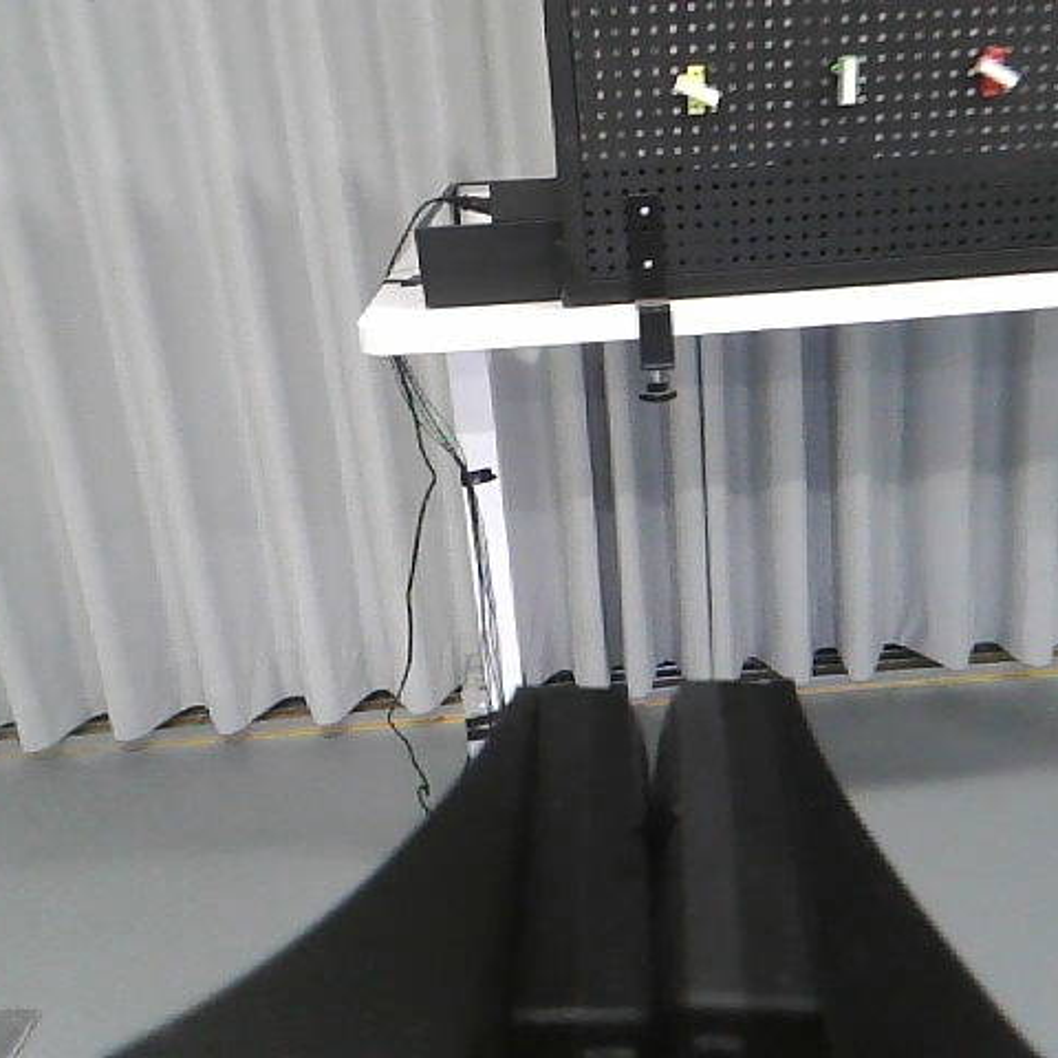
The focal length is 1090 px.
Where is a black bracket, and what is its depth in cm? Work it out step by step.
Position in the image: (644, 208)
Endpoints: (641, 196), (659, 402)
Size in the image = √((659 − 641)² + (402 − 196)²) = 207 px
Real size ≈ 18.0 cm
Depth = focal length × real size / size in the image = 1090 × 18.0 / 207 = 94.8 cm
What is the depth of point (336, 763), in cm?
178.9
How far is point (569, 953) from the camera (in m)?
0.077
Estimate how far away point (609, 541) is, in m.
1.806
